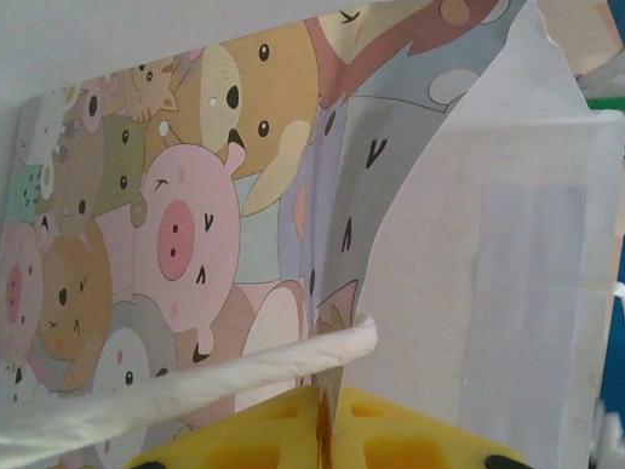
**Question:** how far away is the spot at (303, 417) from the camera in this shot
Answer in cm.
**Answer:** about 7.7 cm

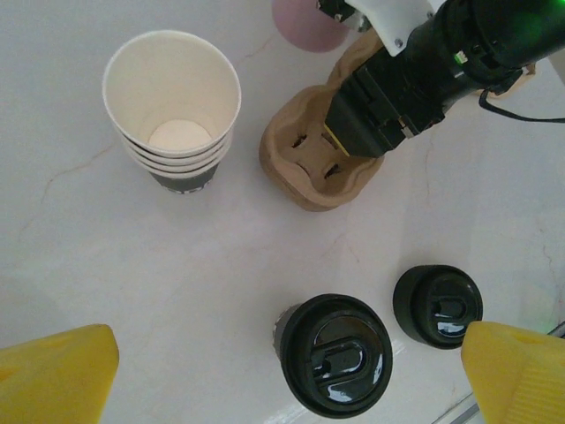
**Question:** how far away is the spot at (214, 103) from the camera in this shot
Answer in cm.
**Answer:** about 28.7 cm

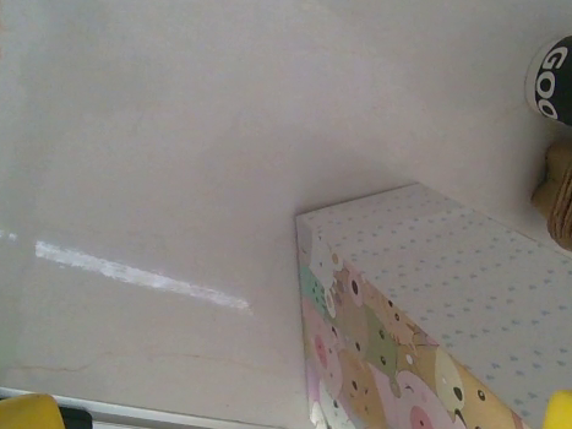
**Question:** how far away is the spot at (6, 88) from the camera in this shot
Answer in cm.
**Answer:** about 26.3 cm

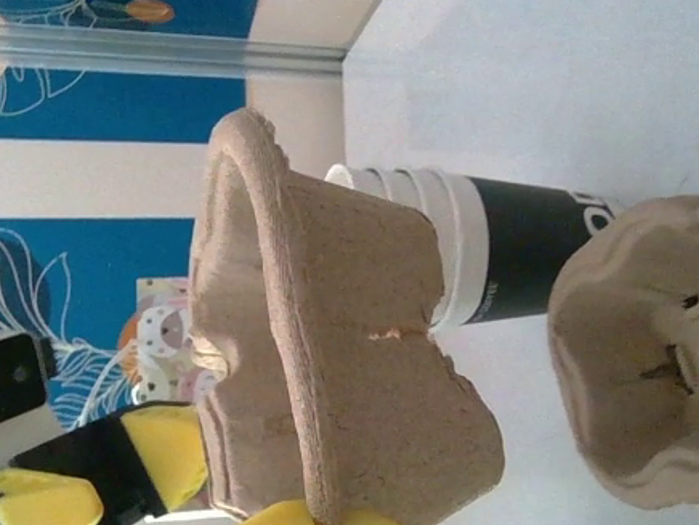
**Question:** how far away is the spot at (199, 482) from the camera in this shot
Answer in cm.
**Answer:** about 30.3 cm

